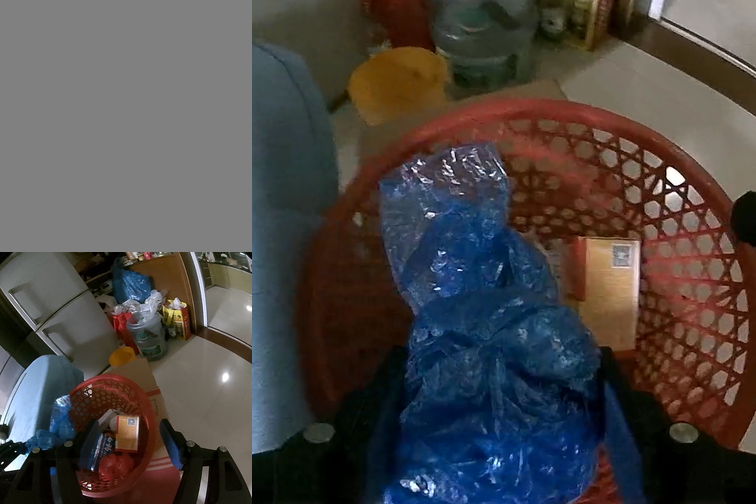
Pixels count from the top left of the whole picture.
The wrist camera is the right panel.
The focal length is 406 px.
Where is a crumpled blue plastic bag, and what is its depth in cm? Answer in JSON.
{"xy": [456, 255], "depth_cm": 14.1}
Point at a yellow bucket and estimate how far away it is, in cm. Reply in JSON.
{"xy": [398, 84], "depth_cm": 79.1}
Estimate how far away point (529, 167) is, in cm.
26.8
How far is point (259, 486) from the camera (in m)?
0.062
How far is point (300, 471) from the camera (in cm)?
6.1
